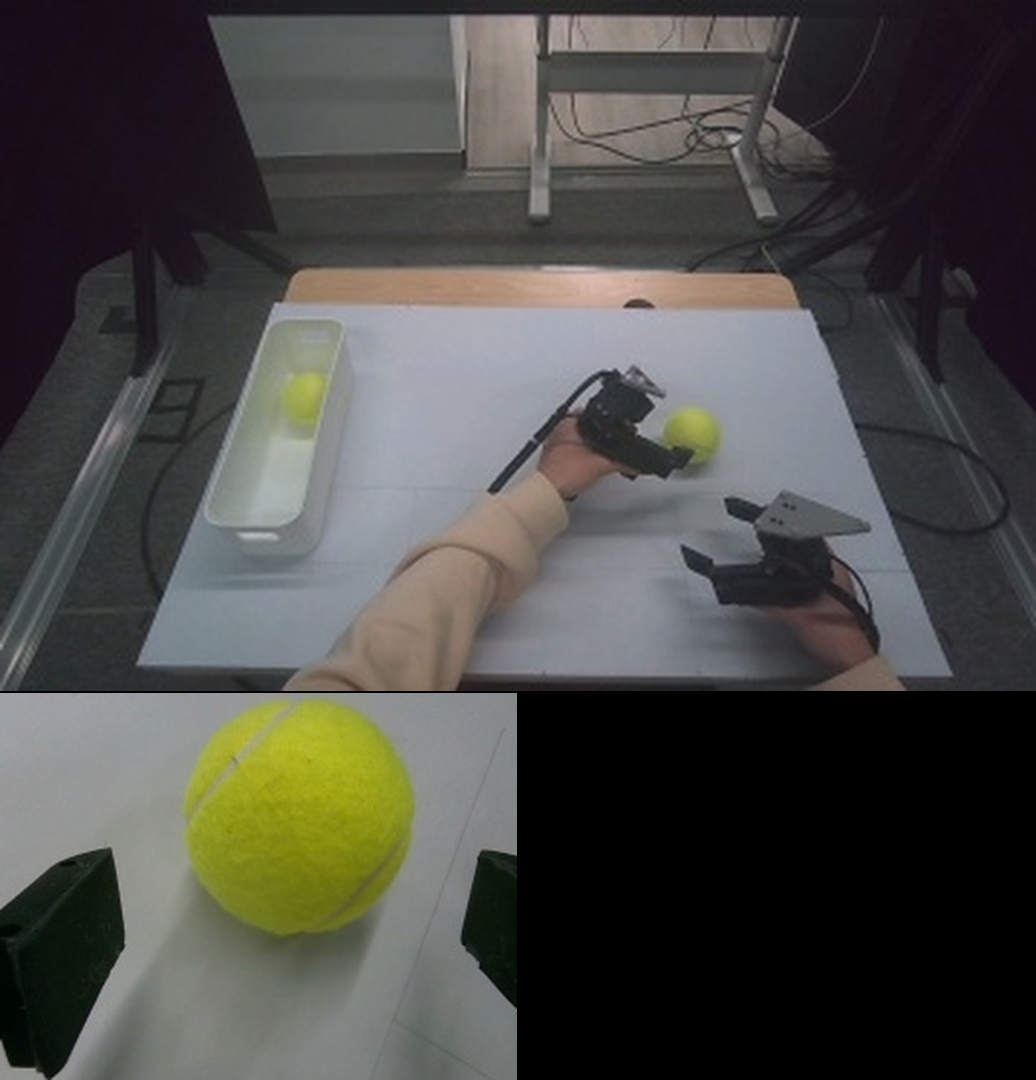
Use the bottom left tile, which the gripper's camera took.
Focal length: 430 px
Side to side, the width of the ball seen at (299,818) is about 6.0 cm.
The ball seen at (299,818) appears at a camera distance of 9.8 cm.
